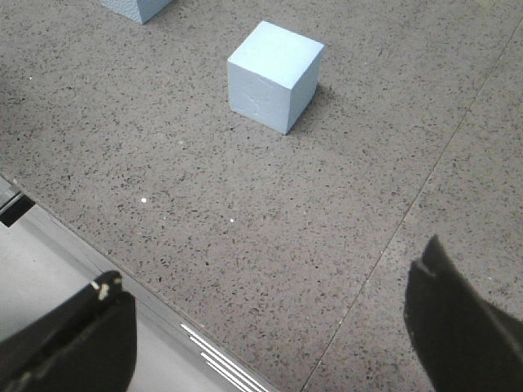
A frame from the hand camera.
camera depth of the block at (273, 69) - 322 millimetres
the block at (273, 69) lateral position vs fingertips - 7 millimetres right
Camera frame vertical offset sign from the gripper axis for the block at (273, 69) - up
